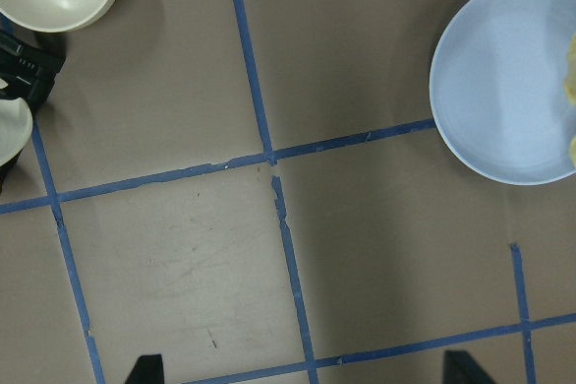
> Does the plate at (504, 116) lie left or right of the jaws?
Right.
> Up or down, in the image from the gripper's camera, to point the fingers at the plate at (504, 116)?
Up.
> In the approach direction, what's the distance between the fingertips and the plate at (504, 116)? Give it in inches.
Approx. 12.8 in.
